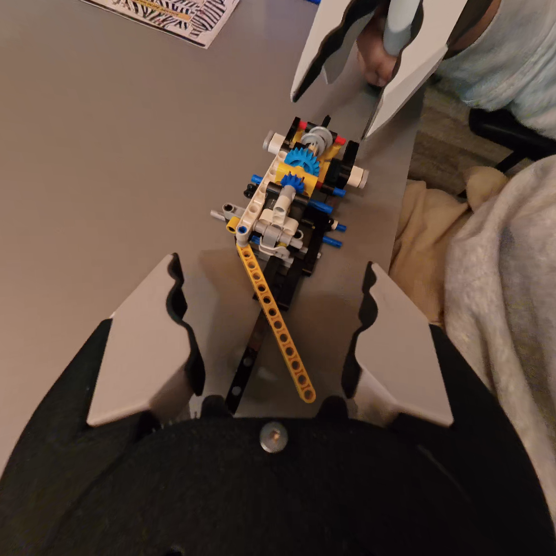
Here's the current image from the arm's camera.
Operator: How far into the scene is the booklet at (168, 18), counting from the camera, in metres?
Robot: Depth: 0.245 metres.
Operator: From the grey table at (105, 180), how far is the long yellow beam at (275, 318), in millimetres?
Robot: roughly 164 millimetres
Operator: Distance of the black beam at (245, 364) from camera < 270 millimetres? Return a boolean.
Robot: True
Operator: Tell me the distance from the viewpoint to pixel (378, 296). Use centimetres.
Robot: Pixel (378, 296) sits about 9.8 centimetres away.
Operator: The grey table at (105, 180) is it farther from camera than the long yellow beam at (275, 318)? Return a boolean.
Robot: True
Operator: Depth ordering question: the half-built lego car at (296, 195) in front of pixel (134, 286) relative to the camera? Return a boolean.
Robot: True
